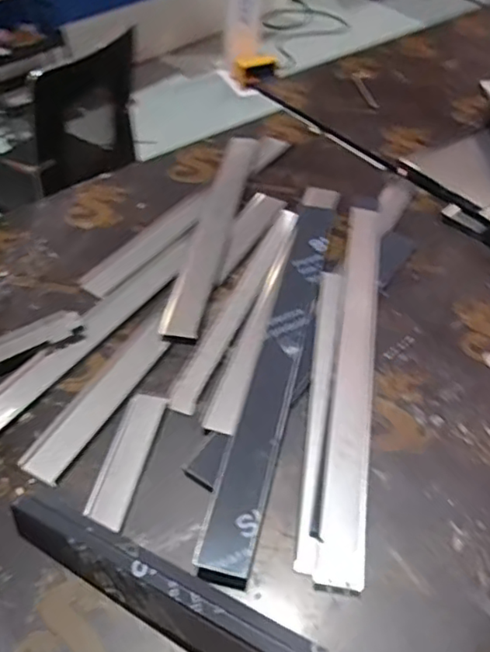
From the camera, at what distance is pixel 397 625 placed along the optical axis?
0.73 meters

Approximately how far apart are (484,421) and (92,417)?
62.5 centimetres

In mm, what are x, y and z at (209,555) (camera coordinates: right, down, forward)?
(-47, 303, 772)

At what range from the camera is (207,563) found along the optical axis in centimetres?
76.7

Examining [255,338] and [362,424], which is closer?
[362,424]

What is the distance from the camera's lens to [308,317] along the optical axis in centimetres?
104.9

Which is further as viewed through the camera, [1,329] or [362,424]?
[1,329]

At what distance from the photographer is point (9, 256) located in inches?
47.13

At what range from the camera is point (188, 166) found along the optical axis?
4.638 ft

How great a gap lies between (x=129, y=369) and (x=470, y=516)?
583 millimetres

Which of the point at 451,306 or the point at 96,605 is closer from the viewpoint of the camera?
the point at 96,605

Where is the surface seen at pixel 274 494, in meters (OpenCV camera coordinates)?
(0.043, 0.244, 0.848)

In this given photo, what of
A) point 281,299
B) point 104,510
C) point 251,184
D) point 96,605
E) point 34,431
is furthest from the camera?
point 251,184

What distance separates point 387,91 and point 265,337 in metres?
0.96

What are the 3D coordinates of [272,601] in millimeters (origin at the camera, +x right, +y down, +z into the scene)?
(36, 358, 759)

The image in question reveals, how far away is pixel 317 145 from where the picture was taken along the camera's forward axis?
1.41m

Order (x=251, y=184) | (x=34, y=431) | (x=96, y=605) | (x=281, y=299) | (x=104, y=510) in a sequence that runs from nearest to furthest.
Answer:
(x=96, y=605)
(x=104, y=510)
(x=34, y=431)
(x=281, y=299)
(x=251, y=184)

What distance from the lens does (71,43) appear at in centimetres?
253.8

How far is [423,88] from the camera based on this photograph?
161.5 centimetres

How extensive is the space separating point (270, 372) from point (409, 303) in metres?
0.32

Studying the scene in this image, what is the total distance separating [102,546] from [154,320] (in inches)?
17.62

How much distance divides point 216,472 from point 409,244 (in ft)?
2.07

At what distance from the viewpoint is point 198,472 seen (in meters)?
0.86
